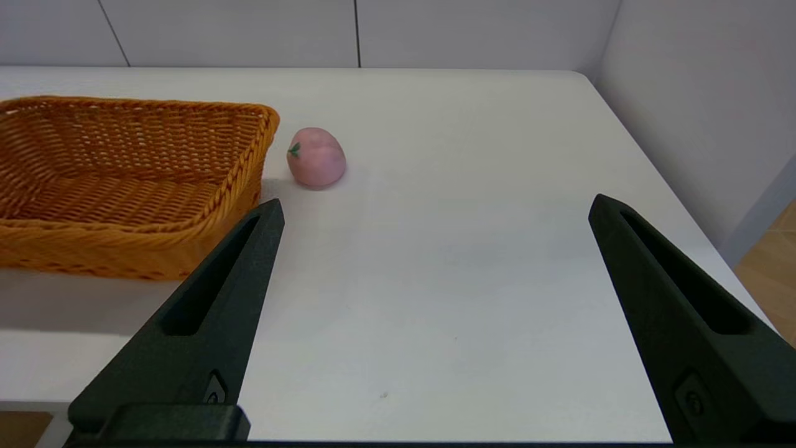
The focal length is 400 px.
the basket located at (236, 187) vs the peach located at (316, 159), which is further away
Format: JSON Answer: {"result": "peach"}
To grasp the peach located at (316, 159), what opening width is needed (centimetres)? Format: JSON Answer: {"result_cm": 5.8}
